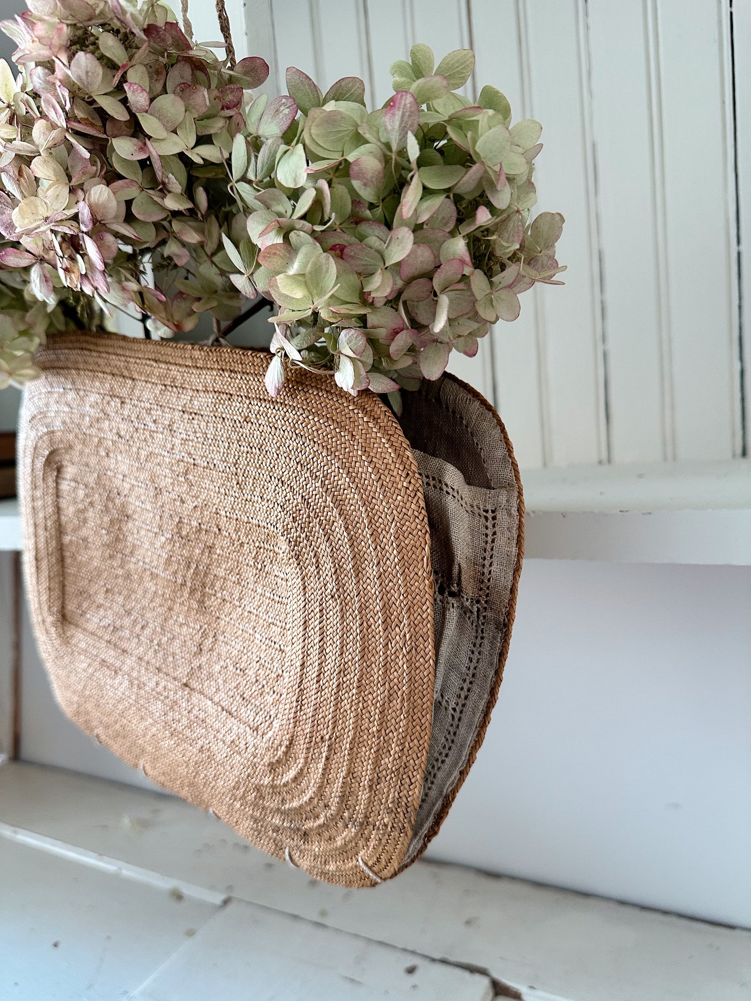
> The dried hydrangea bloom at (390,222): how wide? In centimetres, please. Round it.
approximately 15 centimetres
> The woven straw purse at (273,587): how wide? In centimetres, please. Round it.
approximately 30 centimetres
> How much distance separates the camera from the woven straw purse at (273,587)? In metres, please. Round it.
approximately 0.53 metres
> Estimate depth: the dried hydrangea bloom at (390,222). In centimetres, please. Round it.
approximately 47 centimetres
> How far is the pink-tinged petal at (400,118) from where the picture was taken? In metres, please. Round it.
approximately 0.45 metres
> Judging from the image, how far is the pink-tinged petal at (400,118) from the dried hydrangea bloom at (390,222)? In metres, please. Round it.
approximately 0.05 metres
